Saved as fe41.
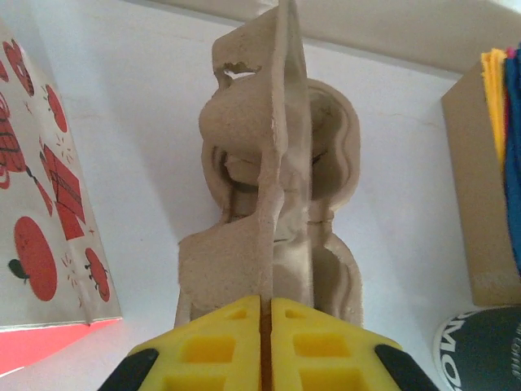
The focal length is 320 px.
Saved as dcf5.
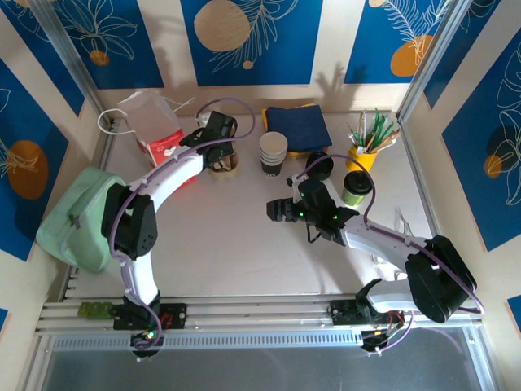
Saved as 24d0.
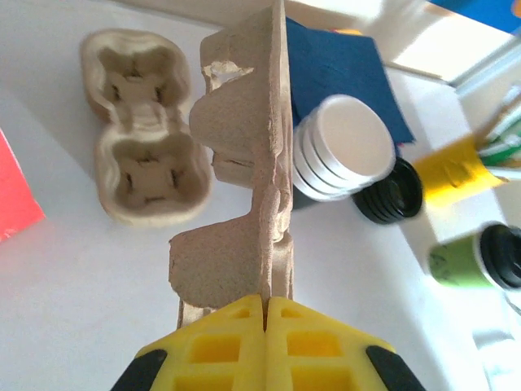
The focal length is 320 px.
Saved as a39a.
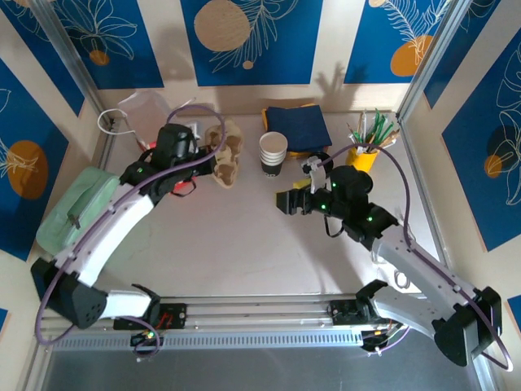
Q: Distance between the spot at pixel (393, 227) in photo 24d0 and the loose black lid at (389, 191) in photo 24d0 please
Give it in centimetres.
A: 9
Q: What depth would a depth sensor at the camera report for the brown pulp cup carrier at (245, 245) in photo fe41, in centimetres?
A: 11
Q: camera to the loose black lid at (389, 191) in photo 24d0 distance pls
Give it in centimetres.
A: 44
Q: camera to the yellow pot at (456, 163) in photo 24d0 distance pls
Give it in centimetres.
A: 48
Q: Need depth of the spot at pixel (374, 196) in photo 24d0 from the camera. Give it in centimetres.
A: 45
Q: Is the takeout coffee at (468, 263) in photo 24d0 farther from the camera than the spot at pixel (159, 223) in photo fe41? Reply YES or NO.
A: YES.
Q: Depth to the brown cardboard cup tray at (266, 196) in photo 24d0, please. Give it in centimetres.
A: 11
